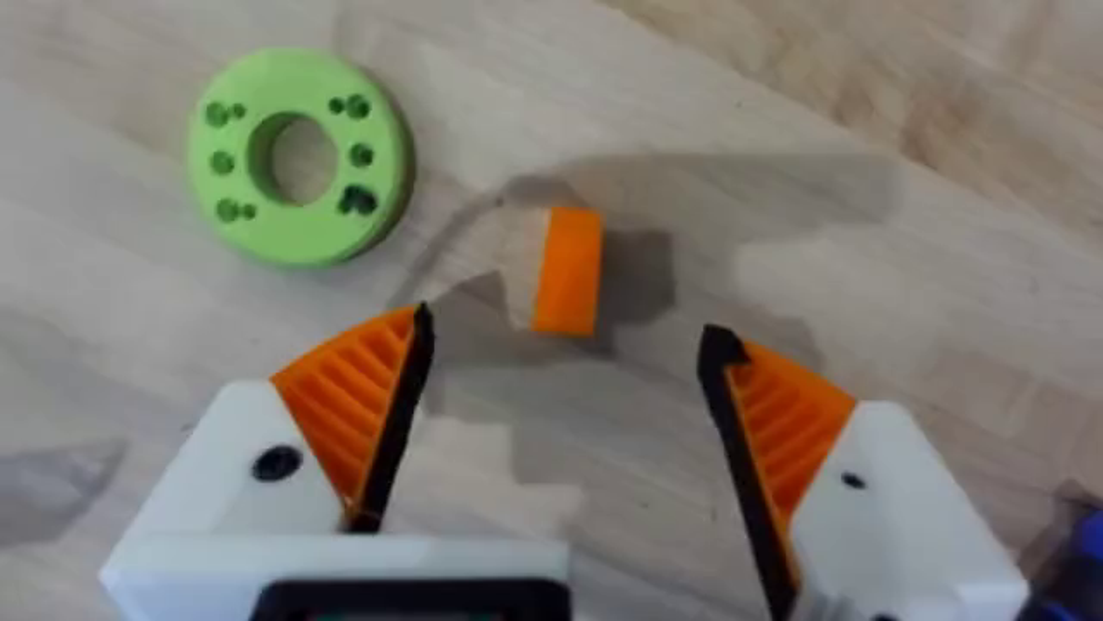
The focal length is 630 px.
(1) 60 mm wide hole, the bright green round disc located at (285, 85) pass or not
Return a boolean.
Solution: False
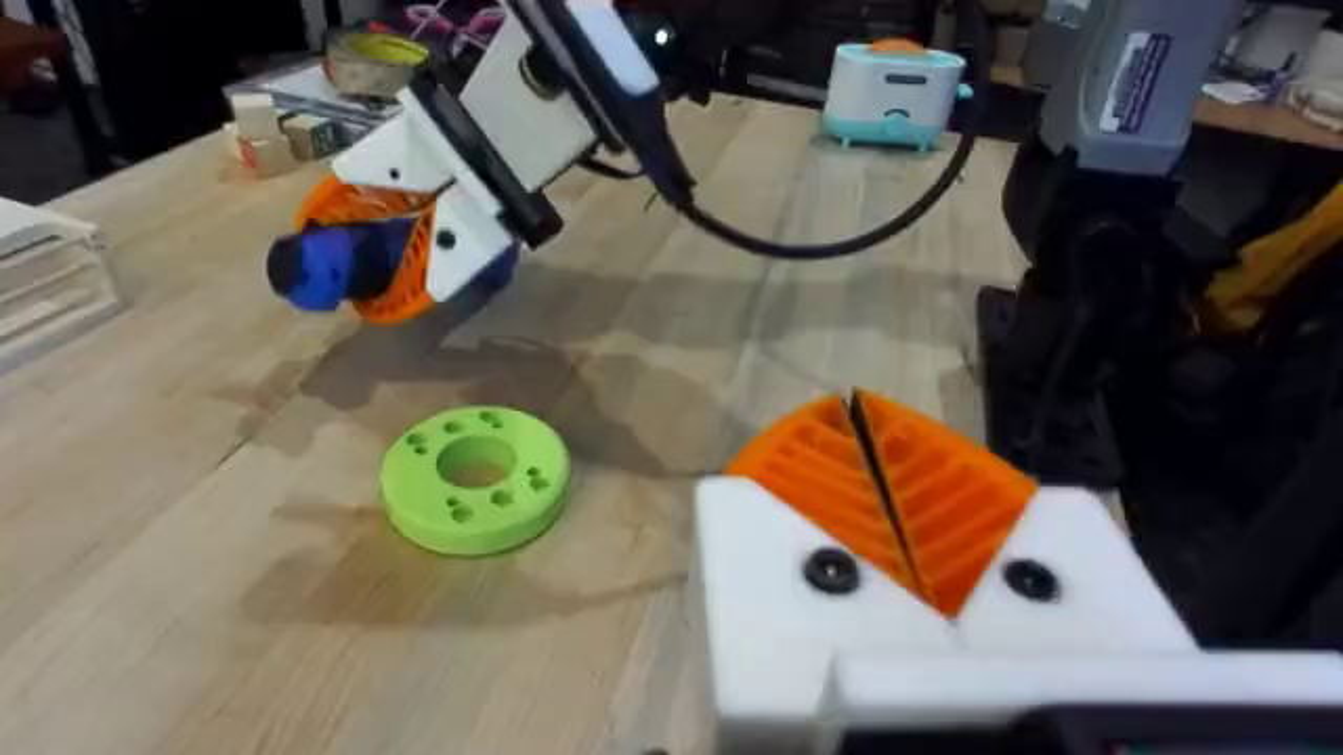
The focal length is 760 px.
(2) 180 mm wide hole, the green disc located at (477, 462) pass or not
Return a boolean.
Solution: True
